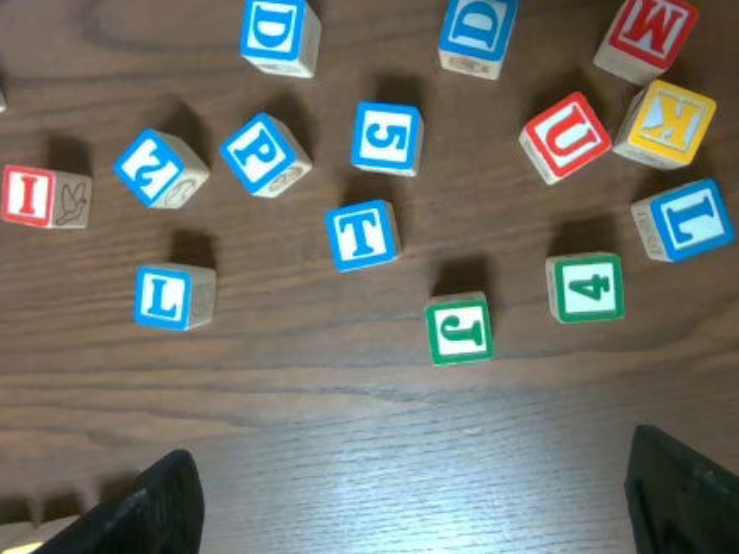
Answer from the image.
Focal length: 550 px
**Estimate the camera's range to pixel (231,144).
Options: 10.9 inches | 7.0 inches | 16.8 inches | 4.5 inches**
10.9 inches

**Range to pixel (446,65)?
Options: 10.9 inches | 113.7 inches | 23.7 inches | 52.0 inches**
10.9 inches

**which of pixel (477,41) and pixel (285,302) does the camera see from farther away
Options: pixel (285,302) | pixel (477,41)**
pixel (285,302)

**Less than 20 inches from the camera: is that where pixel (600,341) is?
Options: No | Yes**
Yes

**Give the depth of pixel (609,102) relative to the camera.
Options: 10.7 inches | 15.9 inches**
10.7 inches

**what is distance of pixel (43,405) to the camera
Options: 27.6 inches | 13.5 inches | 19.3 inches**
13.5 inches

